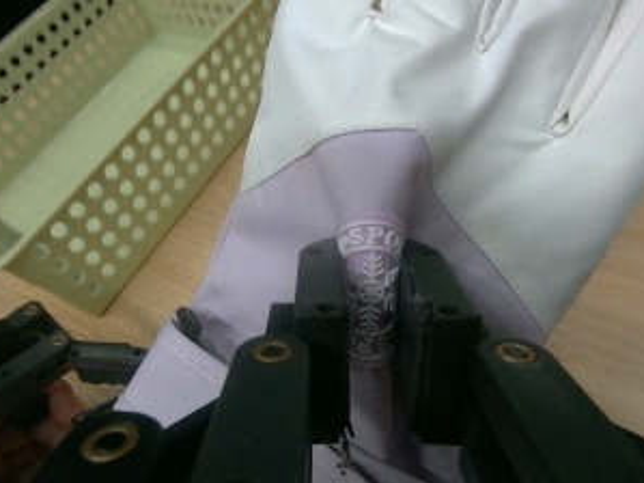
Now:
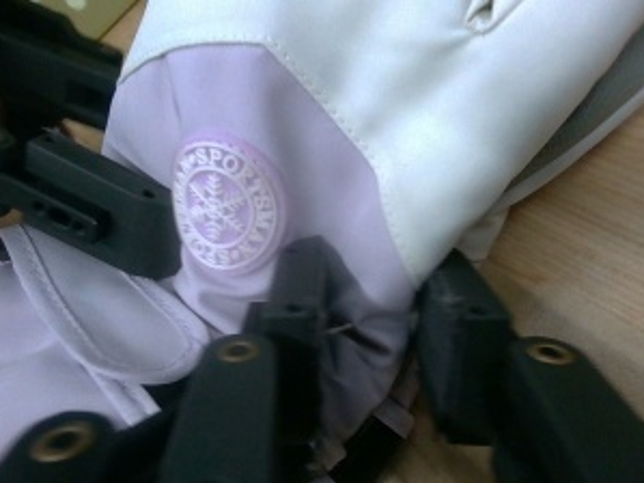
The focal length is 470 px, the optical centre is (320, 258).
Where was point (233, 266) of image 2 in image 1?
hidden
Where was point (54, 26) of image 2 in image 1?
moved
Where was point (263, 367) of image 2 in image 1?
on the gripper
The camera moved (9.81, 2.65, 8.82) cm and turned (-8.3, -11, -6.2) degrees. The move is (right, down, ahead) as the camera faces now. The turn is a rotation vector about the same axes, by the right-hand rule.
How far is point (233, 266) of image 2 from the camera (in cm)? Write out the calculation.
In image 1: hidden, so can't triangulate
Depth ≈ 9.8 cm
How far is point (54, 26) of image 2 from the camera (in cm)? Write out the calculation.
In image 1: it moved, so can't triangulate
Depth ≈ 15.4 cm
